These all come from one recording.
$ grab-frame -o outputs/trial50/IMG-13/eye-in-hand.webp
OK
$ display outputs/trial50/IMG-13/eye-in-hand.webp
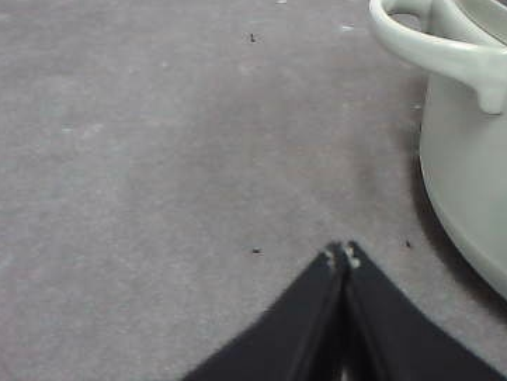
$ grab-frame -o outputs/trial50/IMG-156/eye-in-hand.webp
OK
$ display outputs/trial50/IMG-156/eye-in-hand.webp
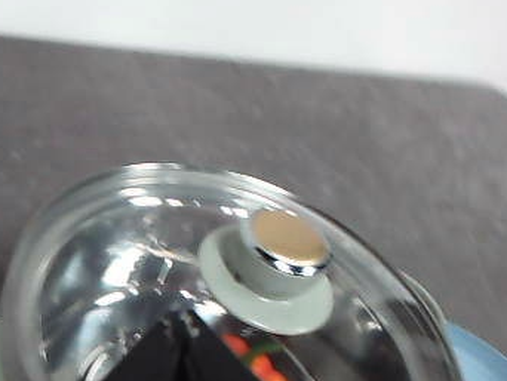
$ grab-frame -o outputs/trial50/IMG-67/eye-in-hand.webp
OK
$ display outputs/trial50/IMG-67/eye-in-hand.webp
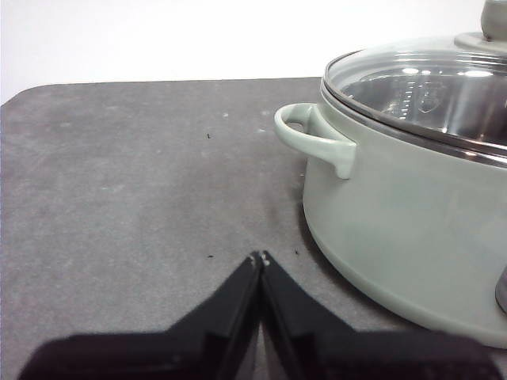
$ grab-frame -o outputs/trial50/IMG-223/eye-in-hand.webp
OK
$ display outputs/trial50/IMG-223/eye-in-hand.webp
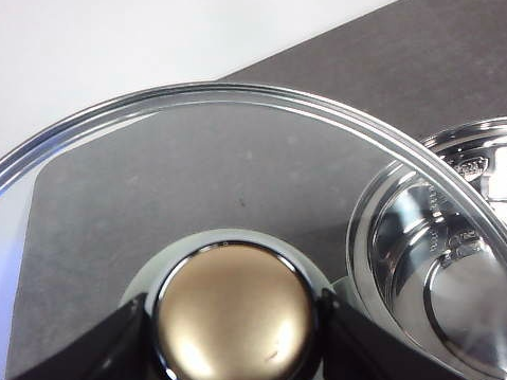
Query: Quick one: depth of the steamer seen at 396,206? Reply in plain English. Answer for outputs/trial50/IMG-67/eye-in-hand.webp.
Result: The estimated depth of the steamer seen at 396,206 from the camera is 20.2cm.
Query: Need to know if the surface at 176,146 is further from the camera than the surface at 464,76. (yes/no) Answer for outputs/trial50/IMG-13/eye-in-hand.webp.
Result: Yes.
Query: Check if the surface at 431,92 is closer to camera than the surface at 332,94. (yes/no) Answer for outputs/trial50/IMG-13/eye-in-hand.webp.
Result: Yes.
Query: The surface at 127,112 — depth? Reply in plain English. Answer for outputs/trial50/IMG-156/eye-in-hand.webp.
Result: Relative to the camera, the surface at 127,112 sits at a depth of 71.0cm.
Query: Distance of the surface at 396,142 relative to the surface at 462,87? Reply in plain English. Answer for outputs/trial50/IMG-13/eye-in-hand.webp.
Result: Straight-line distance, the surface at 462,87 to the surface at 396,142: 14.6cm.
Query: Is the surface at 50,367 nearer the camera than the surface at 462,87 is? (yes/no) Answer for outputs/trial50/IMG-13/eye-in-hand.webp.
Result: No.
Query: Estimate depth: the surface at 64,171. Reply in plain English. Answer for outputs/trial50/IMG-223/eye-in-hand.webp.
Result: By my estimate, the surface at 64,171 is 82.4cm from the camera.
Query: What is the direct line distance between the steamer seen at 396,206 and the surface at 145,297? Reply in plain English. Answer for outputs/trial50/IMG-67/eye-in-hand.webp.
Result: A string stretched from the steamer seen at 396,206 to the surface at 145,297 would measure 18.9cm.
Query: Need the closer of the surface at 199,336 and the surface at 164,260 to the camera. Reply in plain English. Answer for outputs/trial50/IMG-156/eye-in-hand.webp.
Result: Looking at the surface at 199,336 and the surface at 164,260, what sits nearer the lens is the surface at 199,336.
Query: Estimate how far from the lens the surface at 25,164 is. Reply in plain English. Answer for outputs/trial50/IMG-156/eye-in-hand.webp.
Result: The z-distance from the camera to the surface at 25,164 is 58.2cm.
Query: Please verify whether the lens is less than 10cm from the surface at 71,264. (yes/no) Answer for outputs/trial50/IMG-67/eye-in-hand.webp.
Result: No.
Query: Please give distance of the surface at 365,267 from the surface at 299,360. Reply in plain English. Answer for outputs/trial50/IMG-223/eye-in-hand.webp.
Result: Between the surface at 365,267 and the surface at 299,360, the distance is 27.4cm.
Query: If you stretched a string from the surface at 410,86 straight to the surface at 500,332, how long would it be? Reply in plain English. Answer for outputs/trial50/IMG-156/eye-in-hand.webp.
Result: Measured point to point, the surface at 410,86 and the surface at 500,332 are 49.4cm apart.
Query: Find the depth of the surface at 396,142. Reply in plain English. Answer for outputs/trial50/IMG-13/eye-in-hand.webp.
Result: From the lens, the surface at 396,142 is about 37.4cm away.
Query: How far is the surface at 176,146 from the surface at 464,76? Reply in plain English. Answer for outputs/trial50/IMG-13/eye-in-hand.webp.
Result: The distance from the surface at 176,146 to the surface at 464,76 is 21.5cm.
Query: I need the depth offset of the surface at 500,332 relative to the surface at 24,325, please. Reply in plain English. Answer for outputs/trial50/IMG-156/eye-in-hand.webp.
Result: Seen from the camera, the surface at 500,332 lies further off than the surface at 24,325 by about 37.0cm.
